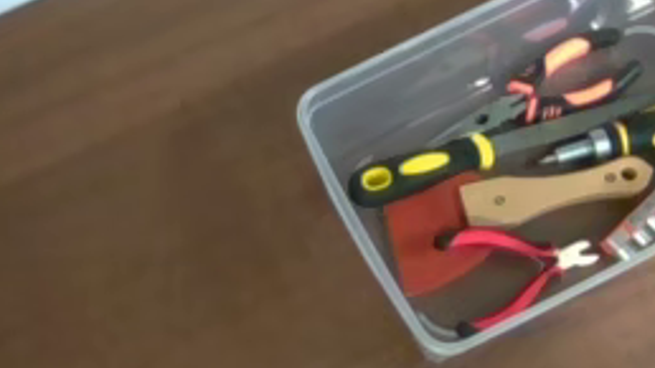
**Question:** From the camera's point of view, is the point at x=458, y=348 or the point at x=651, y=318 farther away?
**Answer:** The point at x=651, y=318

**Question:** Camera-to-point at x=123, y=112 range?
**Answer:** 63 cm

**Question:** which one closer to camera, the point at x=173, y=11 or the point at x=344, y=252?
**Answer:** The point at x=344, y=252

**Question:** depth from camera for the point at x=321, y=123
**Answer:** 54 cm

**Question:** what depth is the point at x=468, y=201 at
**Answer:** 57 cm

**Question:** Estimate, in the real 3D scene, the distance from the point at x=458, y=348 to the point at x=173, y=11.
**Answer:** 38 cm

